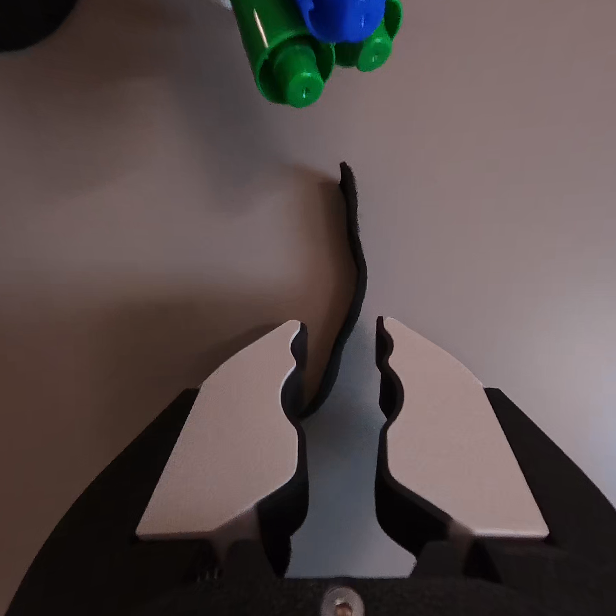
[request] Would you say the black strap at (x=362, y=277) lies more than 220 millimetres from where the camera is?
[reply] No.
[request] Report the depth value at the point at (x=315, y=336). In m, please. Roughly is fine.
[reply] 0.17
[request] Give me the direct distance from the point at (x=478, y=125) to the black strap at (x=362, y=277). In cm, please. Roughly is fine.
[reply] 8
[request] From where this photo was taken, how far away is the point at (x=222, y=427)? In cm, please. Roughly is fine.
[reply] 8
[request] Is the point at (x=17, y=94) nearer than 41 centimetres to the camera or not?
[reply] Yes.
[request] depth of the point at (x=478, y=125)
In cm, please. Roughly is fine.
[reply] 16
